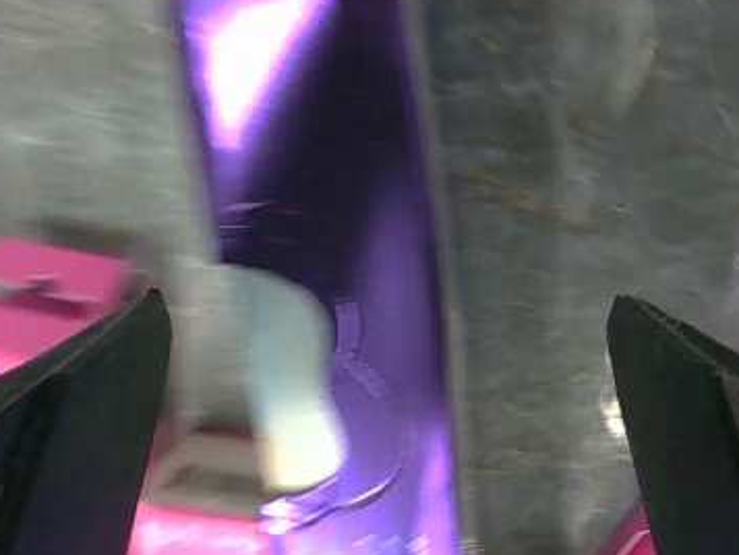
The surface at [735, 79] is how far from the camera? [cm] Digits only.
16

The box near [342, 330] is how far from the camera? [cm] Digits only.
14

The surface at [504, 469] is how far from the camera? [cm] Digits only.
20

